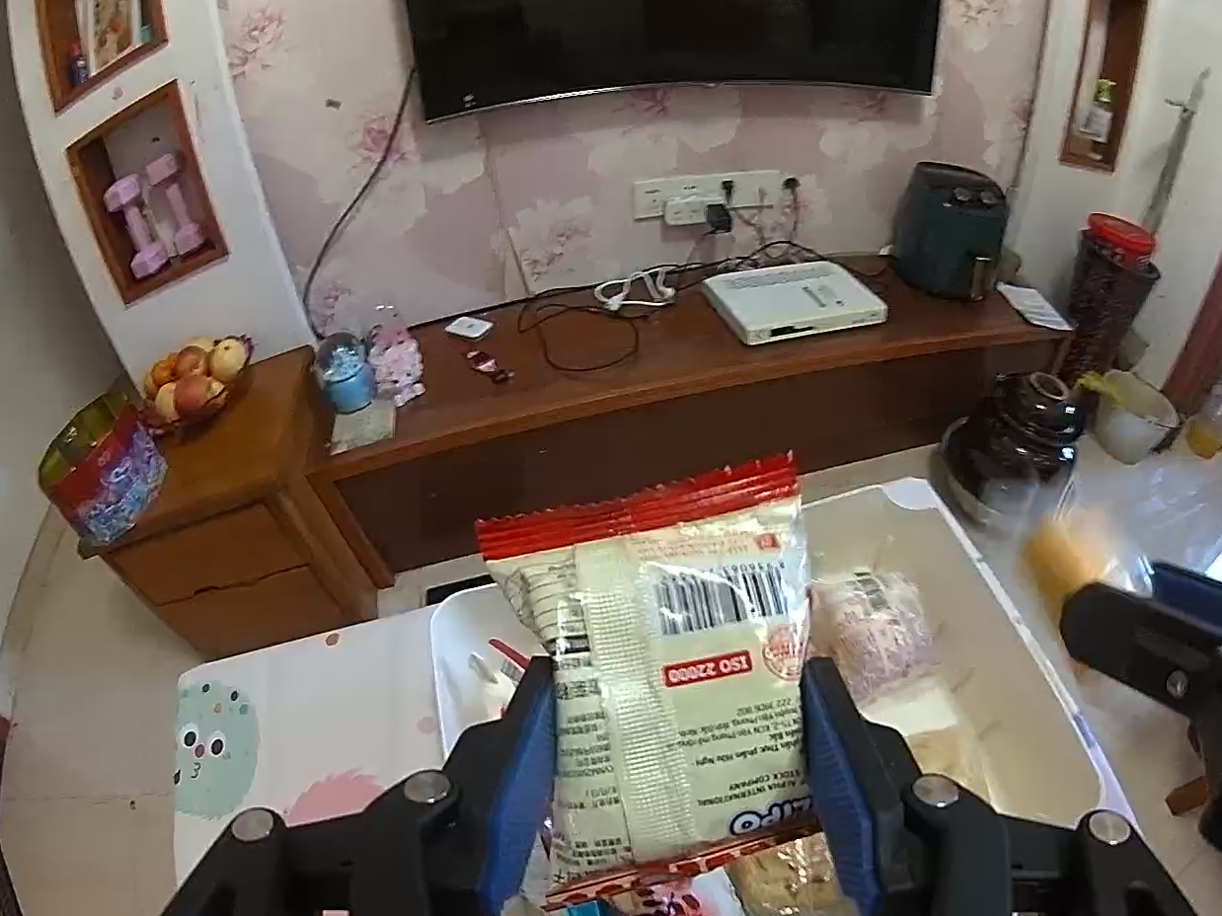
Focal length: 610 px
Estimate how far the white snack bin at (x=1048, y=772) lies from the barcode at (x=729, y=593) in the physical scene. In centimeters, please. 28.3 cm
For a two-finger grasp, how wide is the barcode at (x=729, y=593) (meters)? 0.011 m
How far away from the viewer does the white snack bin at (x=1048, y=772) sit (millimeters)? 269 mm
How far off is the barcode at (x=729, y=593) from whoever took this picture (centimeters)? 10.8 cm
